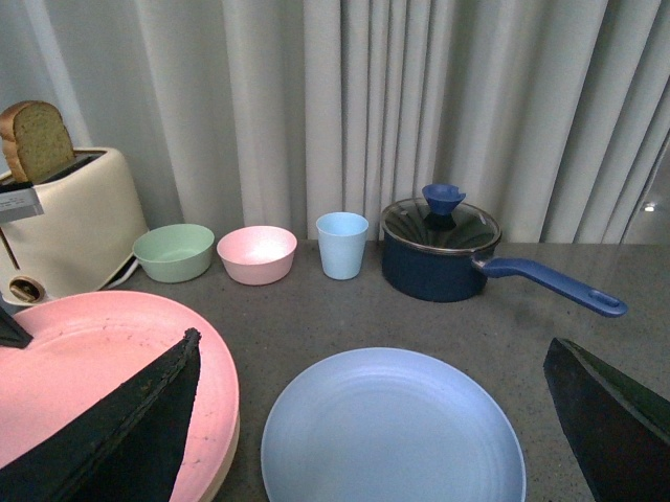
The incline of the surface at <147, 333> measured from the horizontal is 61 degrees.
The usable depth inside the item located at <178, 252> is 36 millimeters.
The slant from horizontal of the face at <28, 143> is 88 degrees.
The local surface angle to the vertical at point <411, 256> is 5 degrees.
